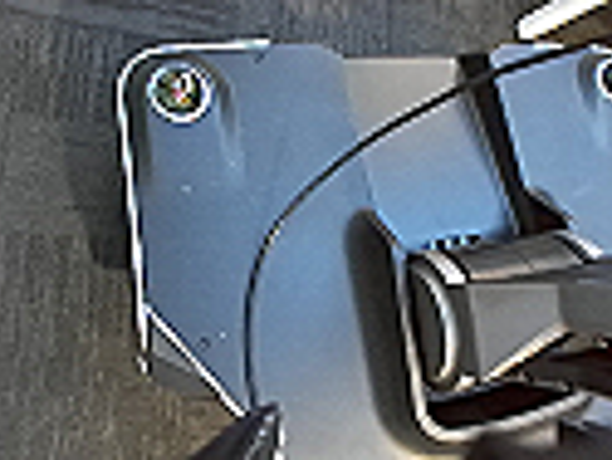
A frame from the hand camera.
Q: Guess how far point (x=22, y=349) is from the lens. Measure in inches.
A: roughly 24.5 inches
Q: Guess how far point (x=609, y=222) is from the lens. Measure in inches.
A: roughly 20.5 inches
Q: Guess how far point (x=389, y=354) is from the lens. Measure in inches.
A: roughly 16.7 inches
